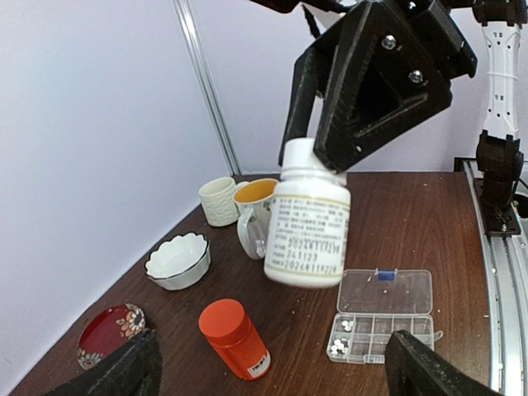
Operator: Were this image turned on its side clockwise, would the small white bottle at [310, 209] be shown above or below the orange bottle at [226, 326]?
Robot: below
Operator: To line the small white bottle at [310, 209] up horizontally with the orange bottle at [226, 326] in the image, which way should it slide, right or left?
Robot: left
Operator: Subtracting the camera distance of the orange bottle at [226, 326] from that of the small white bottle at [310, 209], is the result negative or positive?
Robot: negative
